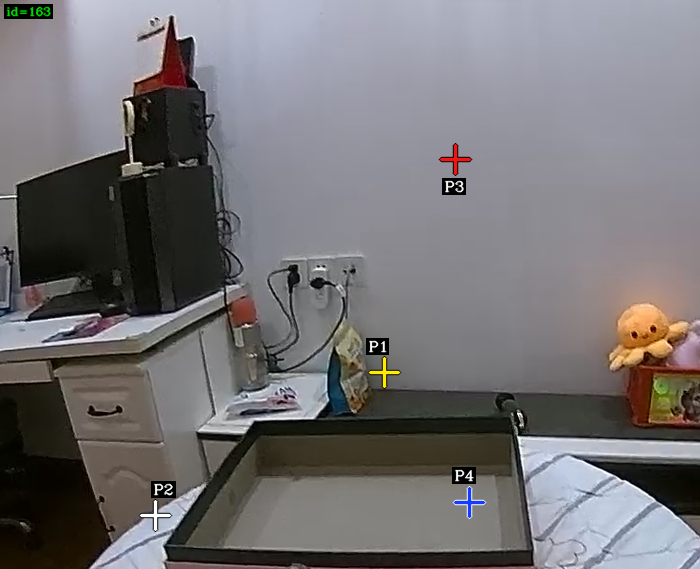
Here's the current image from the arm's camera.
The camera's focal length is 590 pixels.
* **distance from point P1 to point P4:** 1.18 meters
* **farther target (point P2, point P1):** Point P1
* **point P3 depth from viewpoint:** 1.54 meters
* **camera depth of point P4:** 0.52 meters
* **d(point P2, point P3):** 1.22 meters
